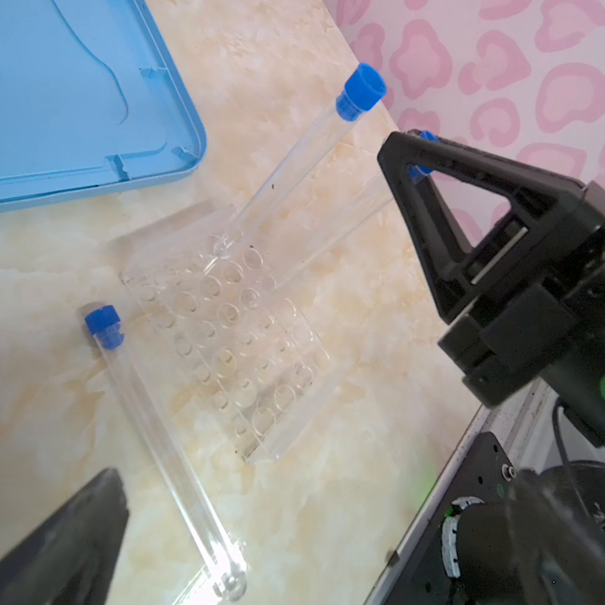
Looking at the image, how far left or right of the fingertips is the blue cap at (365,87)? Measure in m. Right by 0.025 m
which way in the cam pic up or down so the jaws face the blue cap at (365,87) Up
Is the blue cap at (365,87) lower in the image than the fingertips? No
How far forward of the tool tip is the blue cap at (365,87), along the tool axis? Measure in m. 0.122 m
